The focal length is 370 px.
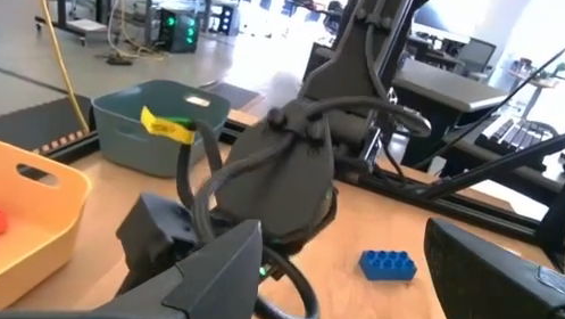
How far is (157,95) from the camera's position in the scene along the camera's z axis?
0.647 metres

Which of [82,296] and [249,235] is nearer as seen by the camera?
[249,235]

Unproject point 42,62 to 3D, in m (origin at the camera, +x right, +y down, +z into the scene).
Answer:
(-2.008, -0.813, 3.246)

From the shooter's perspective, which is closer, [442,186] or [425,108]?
[442,186]

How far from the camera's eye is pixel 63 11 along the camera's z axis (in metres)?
4.049

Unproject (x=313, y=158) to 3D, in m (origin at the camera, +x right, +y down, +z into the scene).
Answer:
(0.018, 0.000, 0.208)

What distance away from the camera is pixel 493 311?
0.068 meters

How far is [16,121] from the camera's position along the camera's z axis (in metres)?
2.208

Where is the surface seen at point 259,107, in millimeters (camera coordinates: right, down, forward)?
(-201, -473, 3442)

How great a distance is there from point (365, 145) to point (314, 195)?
0.087 metres

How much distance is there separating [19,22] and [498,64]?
5.117 metres

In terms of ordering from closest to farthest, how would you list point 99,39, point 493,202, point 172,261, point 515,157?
point 172,261
point 515,157
point 493,202
point 99,39

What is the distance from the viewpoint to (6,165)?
0.363 m

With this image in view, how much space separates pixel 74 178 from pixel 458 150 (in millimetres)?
750

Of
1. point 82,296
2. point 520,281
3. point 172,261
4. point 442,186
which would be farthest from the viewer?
point 442,186

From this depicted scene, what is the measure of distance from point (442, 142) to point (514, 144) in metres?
0.161

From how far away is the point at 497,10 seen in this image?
3658 mm

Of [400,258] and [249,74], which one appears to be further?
[249,74]

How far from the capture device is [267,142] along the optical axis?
8.58 inches

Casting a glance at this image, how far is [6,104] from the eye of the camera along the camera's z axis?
2.406 m

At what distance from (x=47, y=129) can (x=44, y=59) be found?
1506 millimetres

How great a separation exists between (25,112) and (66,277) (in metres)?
2.462

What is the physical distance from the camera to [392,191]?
0.630m
